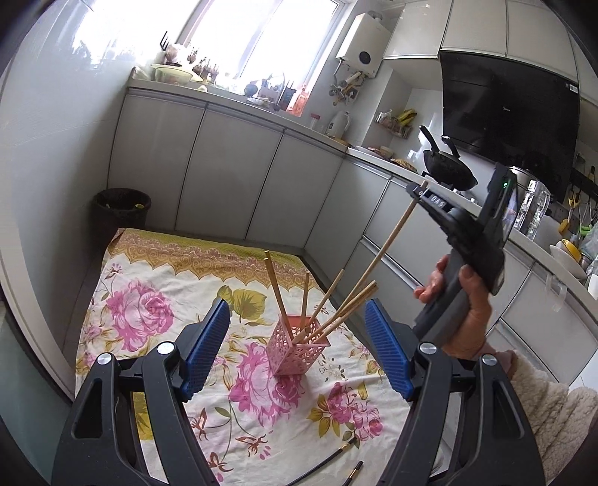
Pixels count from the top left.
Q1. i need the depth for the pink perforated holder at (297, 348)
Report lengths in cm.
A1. 34.6cm.

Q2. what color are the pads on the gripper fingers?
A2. The gripper finger pads are blue.

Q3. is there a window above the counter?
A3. Yes, there's a bright window above the counter.

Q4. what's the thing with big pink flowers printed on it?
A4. It's a floral tablecloth covering the table.

